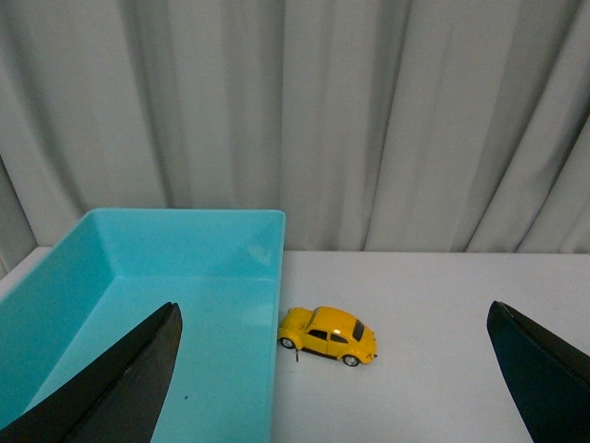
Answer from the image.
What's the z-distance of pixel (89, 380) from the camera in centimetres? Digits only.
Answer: 7.0
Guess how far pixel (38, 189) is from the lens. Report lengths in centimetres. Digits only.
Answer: 50.9
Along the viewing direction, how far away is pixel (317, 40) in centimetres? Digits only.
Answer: 40.4
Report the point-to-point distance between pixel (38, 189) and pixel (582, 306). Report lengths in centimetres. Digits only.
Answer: 73.4
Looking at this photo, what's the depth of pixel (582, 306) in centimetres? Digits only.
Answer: 48.5
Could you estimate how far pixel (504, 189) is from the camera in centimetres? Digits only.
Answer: 51.0
